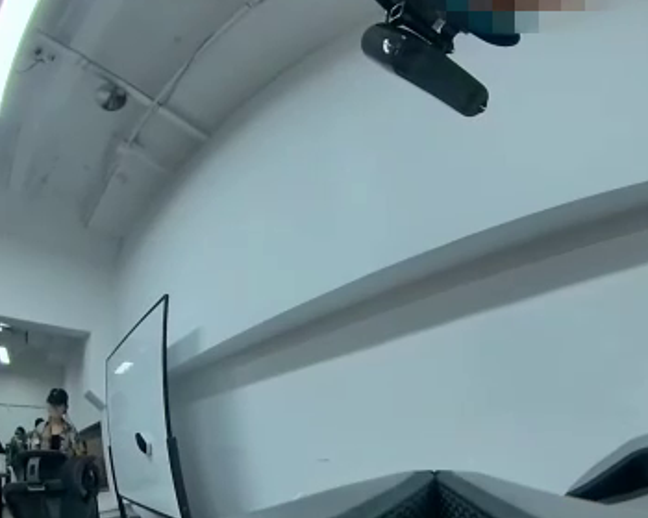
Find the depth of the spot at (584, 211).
The spot at (584, 211) lies at roughly 49.3cm from the camera.
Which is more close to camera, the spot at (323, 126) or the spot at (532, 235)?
Of the spot at (532, 235) and the spot at (323, 126), the one nearer the lens is the spot at (532, 235).
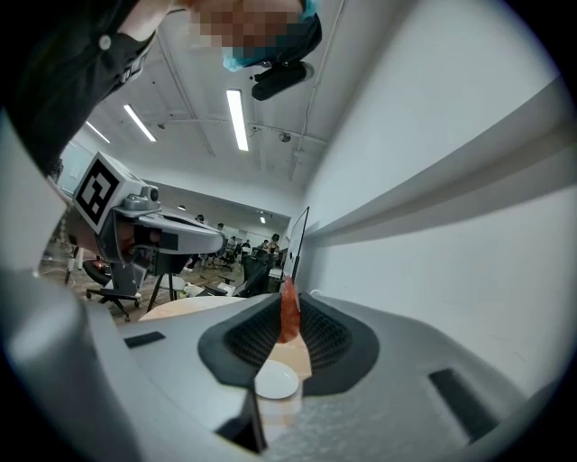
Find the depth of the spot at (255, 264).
The spot at (255, 264) lies at roughly 184.1cm from the camera.
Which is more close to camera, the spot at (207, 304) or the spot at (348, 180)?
Of the spot at (348, 180) and the spot at (207, 304), the one nearer the lens is the spot at (207, 304).
